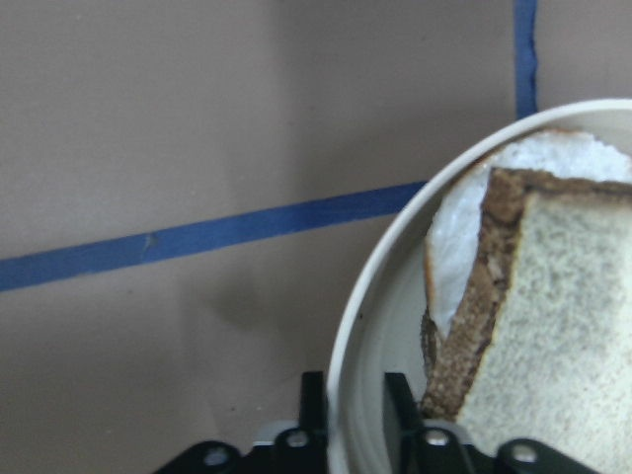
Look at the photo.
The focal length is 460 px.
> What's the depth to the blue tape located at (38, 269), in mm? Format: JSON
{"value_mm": 142}
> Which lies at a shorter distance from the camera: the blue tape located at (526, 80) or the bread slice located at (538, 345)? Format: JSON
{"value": "bread slice"}
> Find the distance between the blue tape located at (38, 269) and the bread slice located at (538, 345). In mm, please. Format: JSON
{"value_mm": 152}
